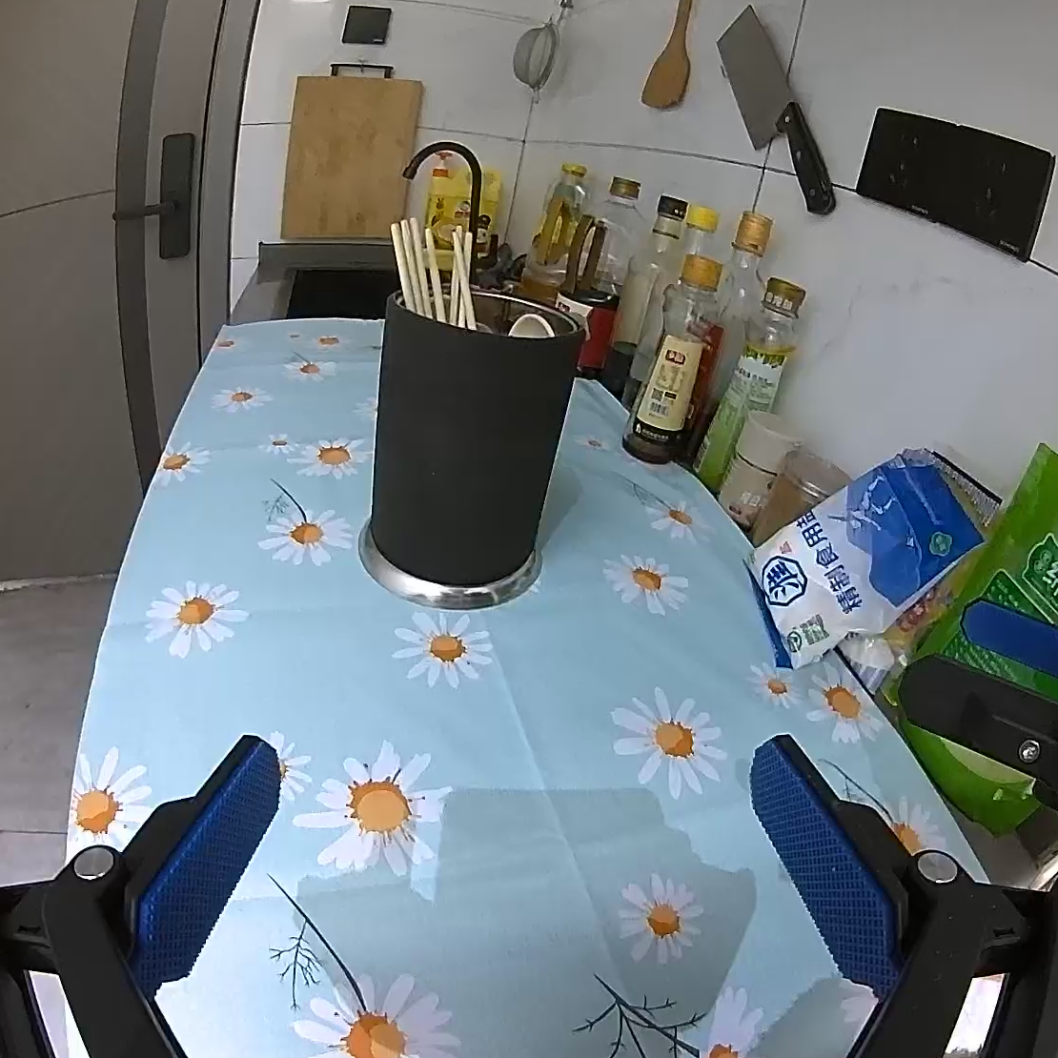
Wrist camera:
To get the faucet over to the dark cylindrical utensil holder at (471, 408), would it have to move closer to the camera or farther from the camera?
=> closer
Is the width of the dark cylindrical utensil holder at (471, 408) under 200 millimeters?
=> yes
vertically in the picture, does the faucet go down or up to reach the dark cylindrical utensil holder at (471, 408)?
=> down
